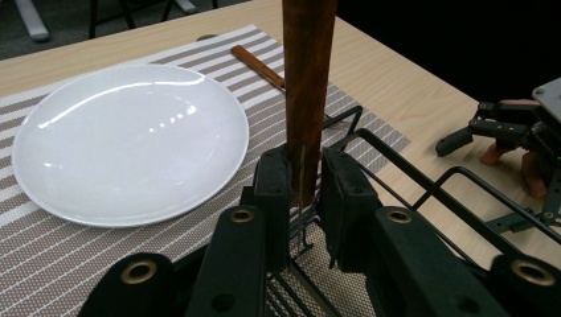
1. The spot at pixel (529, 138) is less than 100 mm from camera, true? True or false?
false
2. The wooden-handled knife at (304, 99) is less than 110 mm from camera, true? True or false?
true
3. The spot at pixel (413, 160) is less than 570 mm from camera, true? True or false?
true
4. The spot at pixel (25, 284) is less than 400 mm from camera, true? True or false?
true
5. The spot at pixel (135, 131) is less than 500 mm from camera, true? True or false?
true
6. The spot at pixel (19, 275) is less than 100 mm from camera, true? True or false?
false
